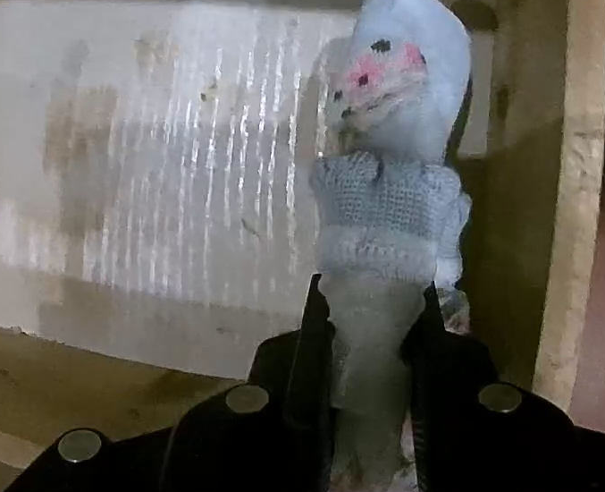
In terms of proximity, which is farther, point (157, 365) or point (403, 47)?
point (157, 365)

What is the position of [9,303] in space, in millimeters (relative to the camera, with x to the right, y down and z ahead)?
(-123, 28, 208)

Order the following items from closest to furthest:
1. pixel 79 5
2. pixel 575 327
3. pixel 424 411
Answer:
pixel 424 411 < pixel 575 327 < pixel 79 5

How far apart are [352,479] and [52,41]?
18.8 cm

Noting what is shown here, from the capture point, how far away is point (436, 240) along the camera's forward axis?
0.111 m

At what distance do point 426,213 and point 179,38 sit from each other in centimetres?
12.6

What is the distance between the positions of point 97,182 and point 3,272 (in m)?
0.061

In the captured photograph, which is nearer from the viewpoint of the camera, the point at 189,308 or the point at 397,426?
the point at 397,426

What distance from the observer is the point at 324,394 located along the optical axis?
90mm

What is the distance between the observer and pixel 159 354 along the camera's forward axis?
0.676ft

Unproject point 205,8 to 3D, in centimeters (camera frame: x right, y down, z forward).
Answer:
(-3.7, -8.5, 18.6)

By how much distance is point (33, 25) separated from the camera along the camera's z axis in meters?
0.191

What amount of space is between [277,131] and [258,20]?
0.135ft

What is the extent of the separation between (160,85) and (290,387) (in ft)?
0.458

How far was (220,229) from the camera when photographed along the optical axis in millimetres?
197

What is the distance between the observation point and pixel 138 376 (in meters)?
0.198

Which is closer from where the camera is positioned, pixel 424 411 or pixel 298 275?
pixel 424 411

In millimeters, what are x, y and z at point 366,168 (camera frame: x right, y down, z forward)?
(13, -15, 110)

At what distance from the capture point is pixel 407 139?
11.3 cm

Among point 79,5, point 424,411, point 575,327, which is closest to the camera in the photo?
point 424,411

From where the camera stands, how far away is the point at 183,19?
7.36 inches

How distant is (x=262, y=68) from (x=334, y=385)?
126mm

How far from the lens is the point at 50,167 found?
199mm
